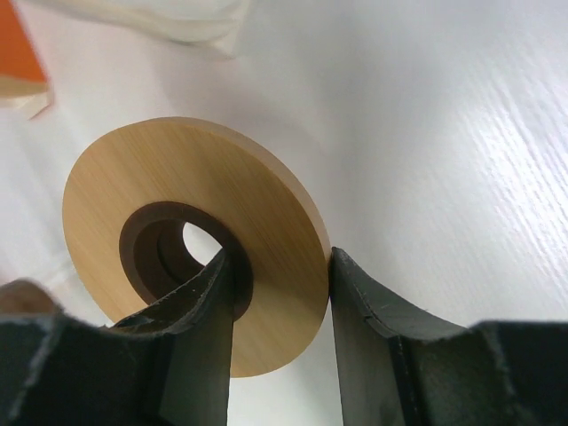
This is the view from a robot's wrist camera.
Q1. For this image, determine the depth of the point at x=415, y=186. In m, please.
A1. Around 0.206 meters.

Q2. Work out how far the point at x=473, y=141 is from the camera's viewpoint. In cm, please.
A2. It's about 18.8 centimeters away.

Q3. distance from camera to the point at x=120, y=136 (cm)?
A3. Somewhere near 12.8 centimeters.

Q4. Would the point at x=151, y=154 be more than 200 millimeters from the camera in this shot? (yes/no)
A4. no

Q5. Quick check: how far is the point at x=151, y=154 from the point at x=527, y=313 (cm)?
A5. 21.9 centimeters

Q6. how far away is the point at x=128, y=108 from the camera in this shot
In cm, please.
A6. The depth is 27.2 centimeters.

